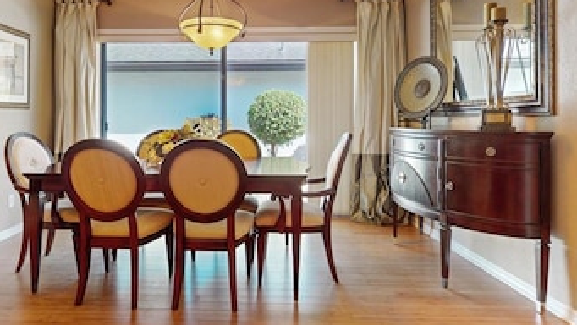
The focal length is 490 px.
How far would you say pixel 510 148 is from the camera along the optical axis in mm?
2654

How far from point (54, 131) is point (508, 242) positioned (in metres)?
4.39

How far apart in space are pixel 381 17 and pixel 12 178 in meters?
3.80

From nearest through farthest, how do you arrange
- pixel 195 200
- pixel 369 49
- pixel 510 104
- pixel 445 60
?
pixel 195 200 → pixel 510 104 → pixel 445 60 → pixel 369 49

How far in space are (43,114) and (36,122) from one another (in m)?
0.18

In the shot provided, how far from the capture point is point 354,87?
17.8 ft

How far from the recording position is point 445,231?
119 inches

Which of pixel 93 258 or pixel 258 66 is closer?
pixel 93 258

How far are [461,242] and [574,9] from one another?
200 cm

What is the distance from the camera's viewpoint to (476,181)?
2.78 meters

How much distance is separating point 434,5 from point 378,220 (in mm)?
2129

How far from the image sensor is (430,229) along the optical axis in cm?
467

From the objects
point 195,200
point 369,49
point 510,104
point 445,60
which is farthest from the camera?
point 369,49

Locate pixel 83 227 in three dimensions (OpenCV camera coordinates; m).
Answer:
(-1.13, 0.36, 2.60)

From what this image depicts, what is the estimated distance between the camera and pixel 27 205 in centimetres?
285

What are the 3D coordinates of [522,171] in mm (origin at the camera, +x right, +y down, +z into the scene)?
(1178, 47, 2649)

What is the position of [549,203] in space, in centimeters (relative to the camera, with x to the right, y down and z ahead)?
(132, 21, 268)

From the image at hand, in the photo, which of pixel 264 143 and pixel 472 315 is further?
pixel 264 143

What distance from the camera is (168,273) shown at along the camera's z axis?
3.27m

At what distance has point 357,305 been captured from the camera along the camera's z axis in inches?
110

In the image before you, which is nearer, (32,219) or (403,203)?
(32,219)

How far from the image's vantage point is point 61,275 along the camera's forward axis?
318 centimetres

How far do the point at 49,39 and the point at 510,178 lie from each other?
460cm
